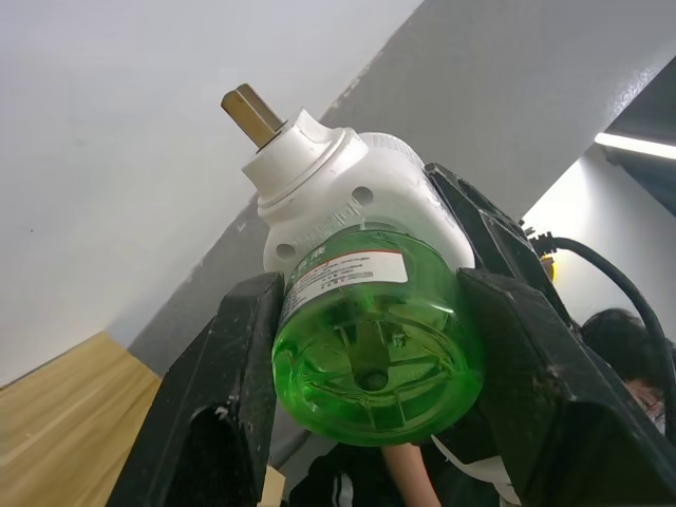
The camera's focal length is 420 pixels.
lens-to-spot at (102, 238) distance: 29.1 cm
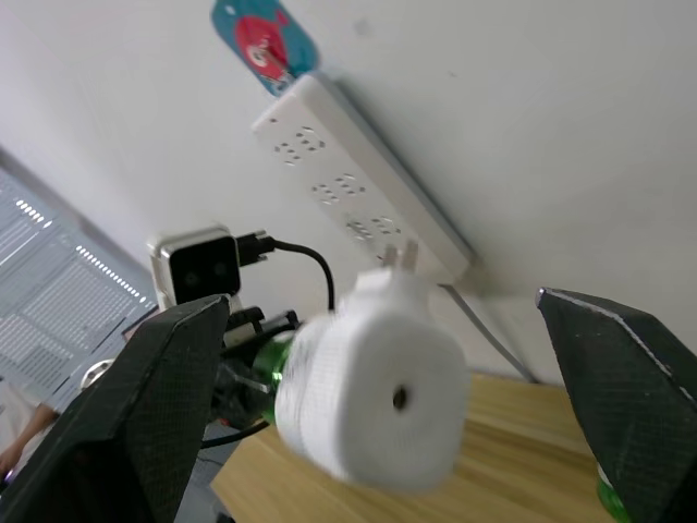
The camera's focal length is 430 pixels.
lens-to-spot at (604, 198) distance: 22.4 cm
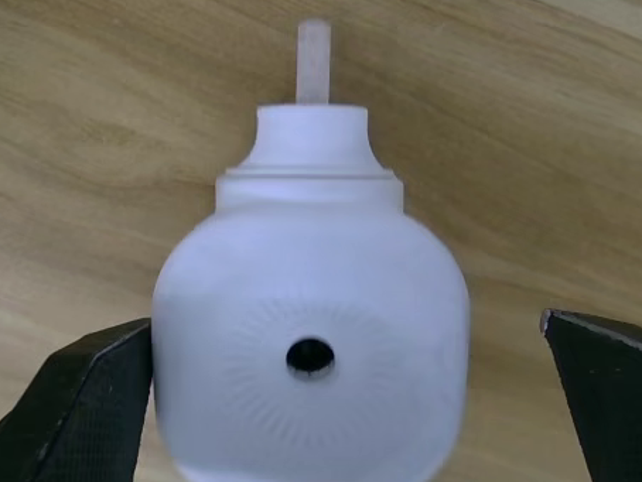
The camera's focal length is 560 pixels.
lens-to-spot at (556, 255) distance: 13.4 cm
